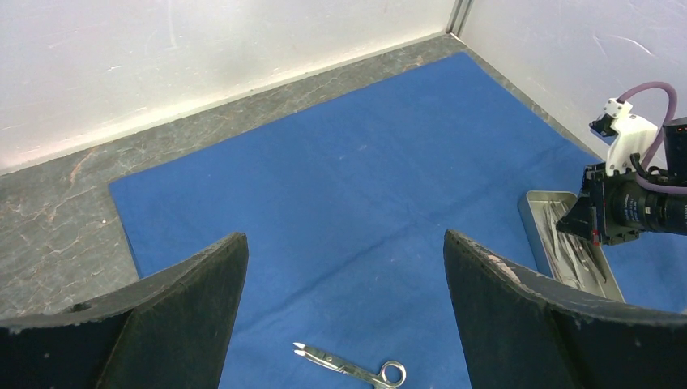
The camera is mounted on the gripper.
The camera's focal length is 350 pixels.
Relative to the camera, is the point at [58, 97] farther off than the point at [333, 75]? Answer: No
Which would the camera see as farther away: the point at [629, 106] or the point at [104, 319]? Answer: point at [629, 106]
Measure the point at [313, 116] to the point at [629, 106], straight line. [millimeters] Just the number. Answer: 453
